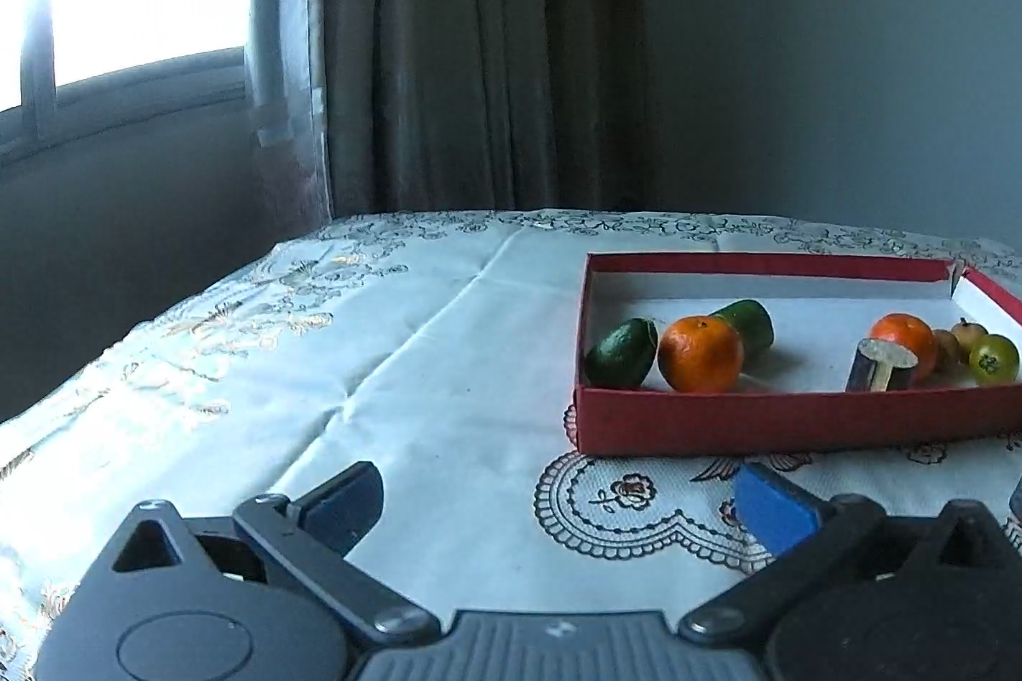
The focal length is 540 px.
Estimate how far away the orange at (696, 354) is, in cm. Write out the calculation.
True span ≈ 4.3 cm
Endpoints: (657, 354), (743, 354)
Span in pixels = 743 - 657 = 86 px
Depth = focal length × true span / span in pixels = 540 × 4.3 / 86 = 27.0 cm
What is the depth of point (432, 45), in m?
0.725
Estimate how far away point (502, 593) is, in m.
0.167
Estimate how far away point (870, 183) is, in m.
0.989
